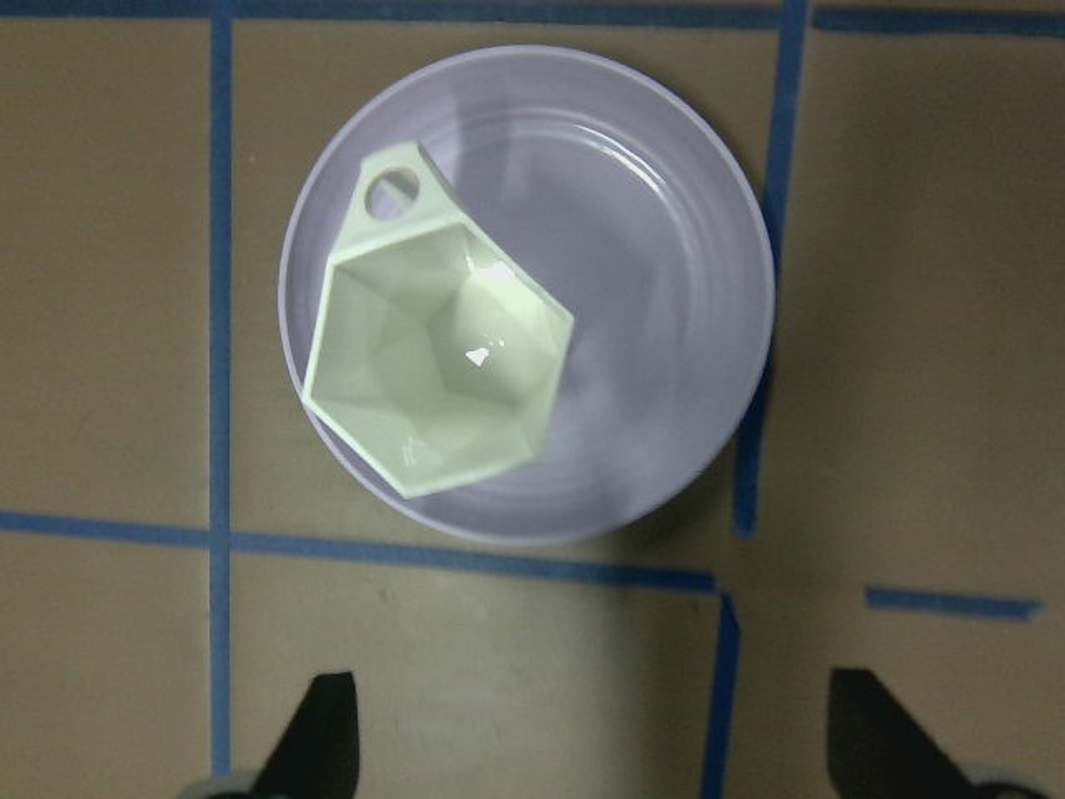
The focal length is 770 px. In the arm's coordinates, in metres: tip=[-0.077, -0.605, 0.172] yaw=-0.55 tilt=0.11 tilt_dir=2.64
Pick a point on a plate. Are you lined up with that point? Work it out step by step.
Plate: at (586, 167)
Spot straight below the gripper: (611, 494)
Gap right in the image: about -0.010 m
Gap up in the image: about 0.136 m
Image right, in the arm's axes = (cos(yaw), sin(yaw)) = (cos(-0.55), sin(-0.55)) = (0.853, -0.523)
Image up, in the arm's axes = (-sin(yaw), cos(yaw)) = (0.523, 0.853)
Move = gap right * image right + gap up * image up = -0.010 * (0.853, -0.523) + 0.136 * (0.523, 0.853) = (0.063, 0.121) m
Target = tip + move = (-0.077, -0.605) + (0.063, 0.121) = (-0.014, -0.484) m
Distance to move = sqrt(0.063^2 + 0.121^2) = 0.136 m
Lined up (within 0.02 m)? 0.136 >= 0.02, so no
